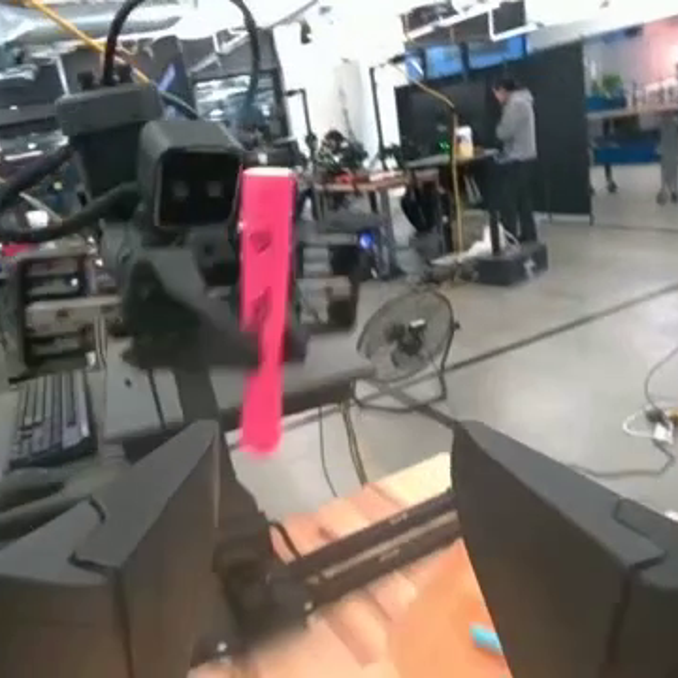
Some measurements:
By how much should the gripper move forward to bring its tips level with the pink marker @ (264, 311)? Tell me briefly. Close to 145 mm.
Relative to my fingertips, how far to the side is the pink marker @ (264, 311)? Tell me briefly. 18 mm left, roughly.
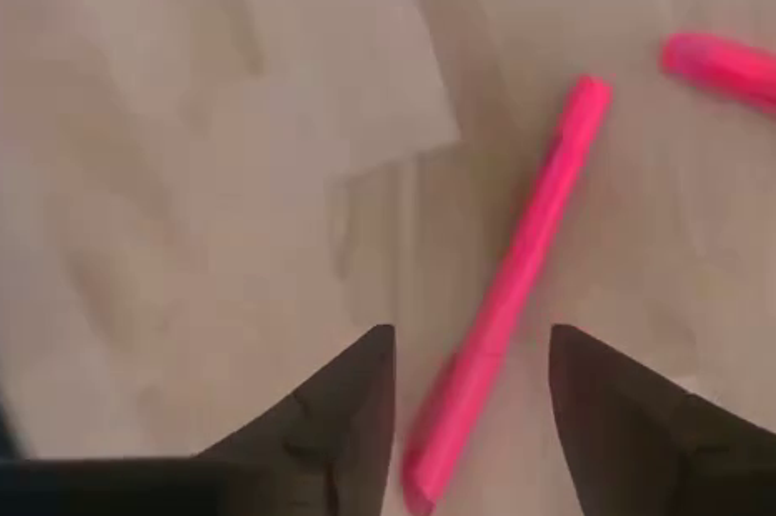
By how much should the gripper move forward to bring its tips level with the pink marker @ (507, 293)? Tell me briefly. Close to 37 mm.
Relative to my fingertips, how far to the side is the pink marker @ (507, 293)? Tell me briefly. 12 mm right, roughly.
